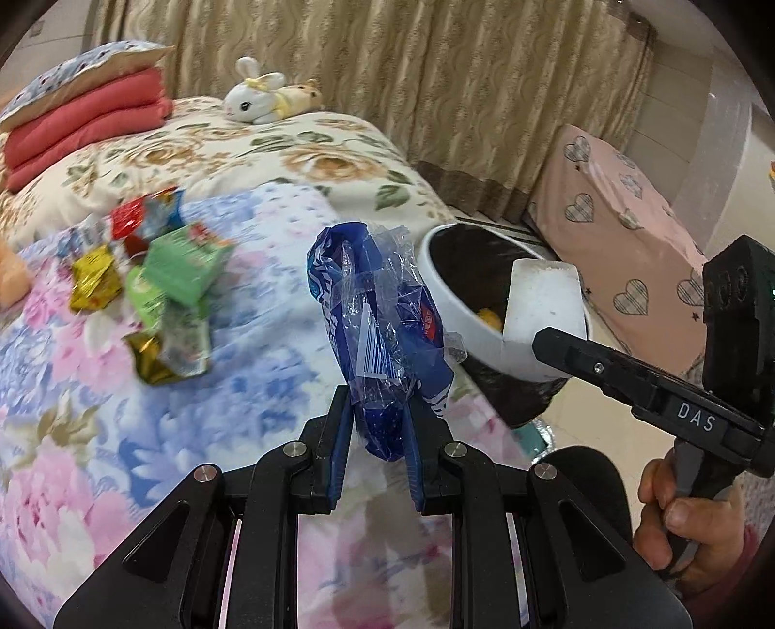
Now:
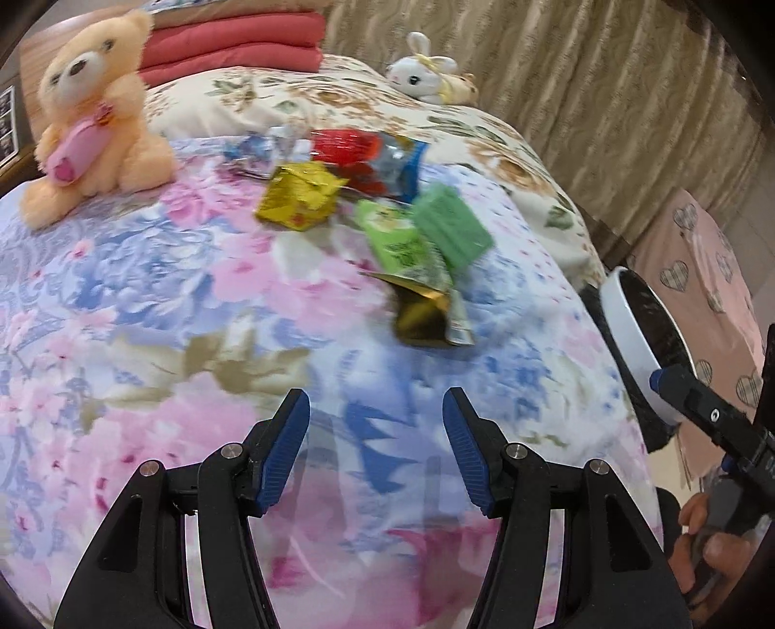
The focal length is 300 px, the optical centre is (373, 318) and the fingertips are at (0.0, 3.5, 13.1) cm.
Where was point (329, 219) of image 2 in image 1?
[122, 290]
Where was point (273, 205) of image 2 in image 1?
[77, 297]
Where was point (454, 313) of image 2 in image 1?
[195, 347]
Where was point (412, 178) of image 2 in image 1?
[179, 227]
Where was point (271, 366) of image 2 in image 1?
[80, 423]
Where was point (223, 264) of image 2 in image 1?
[57, 353]
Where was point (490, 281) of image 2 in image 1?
[256, 299]
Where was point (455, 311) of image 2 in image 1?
[197, 344]
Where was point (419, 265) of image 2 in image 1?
[159, 316]
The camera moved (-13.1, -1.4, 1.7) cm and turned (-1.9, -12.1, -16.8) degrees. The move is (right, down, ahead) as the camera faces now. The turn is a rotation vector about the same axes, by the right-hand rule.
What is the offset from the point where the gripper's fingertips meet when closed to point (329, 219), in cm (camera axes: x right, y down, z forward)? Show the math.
Match in image 1: (122, 290)
Lens distortion: too large to triangulate
Depth ≈ 23.0 cm
Right of the camera ≈ -3.5 cm
Down from the camera ≈ -7.9 cm
From the fingertips = (right, down, depth) - fingertips = (-3.5, -7.9, 23.0) - (0.0, 3.5, 13.1) = (-3.5, -11.4, 9.9) cm
Between the fingers? no
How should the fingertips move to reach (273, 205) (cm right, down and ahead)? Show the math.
Match in image 1: (77, 297)
Lens distortion: too large to triangulate
Depth ≈ 19.8 cm
Right of the camera ≈ -7.2 cm
Down from the camera ≈ -8.2 cm
From the fingertips = (right, down, depth) - fingertips = (-7.2, -8.2, 19.8) - (0.0, 3.5, 13.1) = (-7.2, -11.7, 6.7) cm
Between the fingers? no
